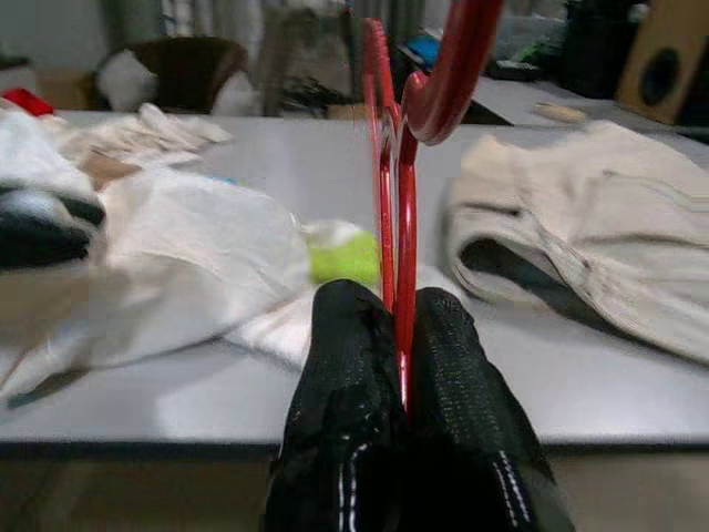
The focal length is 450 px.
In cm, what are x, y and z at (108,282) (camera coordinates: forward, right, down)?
(24.6, -13.9, 1.2)

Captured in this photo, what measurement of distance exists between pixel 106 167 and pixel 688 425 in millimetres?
585

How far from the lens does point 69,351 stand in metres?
0.245

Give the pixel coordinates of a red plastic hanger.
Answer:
(406,210)

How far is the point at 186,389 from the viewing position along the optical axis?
0.252 meters

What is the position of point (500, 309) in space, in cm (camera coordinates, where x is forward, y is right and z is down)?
(33.7, 10.9, 3.8)

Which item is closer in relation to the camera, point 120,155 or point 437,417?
point 437,417

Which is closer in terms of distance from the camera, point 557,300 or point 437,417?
point 437,417

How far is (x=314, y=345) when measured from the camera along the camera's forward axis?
0.072 metres

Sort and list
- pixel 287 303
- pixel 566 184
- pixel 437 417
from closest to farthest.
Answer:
pixel 437 417, pixel 287 303, pixel 566 184

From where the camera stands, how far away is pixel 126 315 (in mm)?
257

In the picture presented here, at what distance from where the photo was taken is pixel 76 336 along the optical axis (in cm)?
24.4

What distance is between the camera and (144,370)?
0.262 metres

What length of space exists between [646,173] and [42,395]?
0.592m

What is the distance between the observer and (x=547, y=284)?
0.360m

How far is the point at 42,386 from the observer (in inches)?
9.71

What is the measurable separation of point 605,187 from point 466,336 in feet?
1.544

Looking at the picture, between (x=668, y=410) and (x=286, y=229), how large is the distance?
0.894 ft
